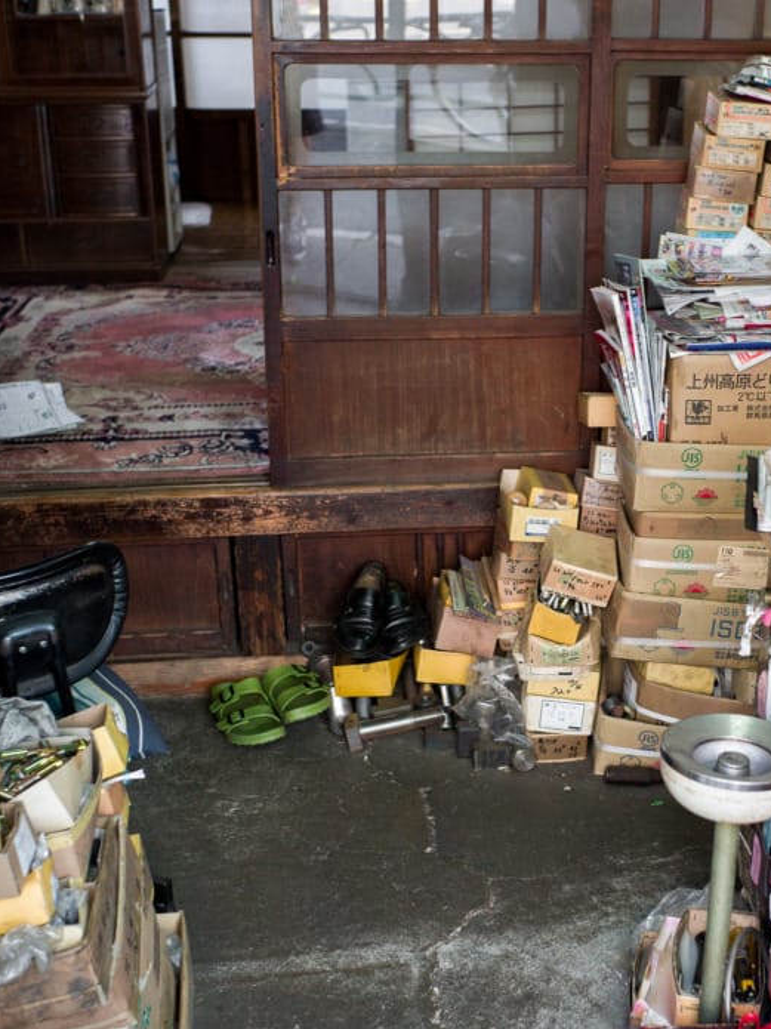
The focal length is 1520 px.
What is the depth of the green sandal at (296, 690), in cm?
414.8
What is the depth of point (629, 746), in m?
3.895
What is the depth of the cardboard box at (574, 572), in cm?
382.0
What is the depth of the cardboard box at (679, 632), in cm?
380.5
